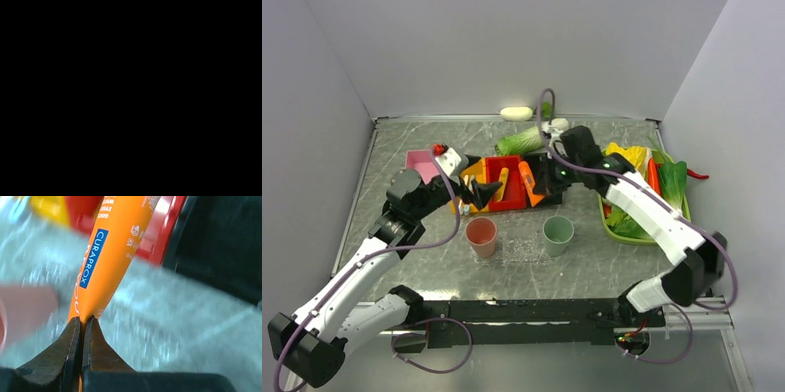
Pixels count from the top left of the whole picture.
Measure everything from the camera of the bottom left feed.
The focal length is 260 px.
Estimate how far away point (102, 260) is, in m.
0.13
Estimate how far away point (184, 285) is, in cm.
31.6
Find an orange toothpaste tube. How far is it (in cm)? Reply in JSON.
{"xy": [132, 208], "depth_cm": 13.0}
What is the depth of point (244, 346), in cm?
29.8
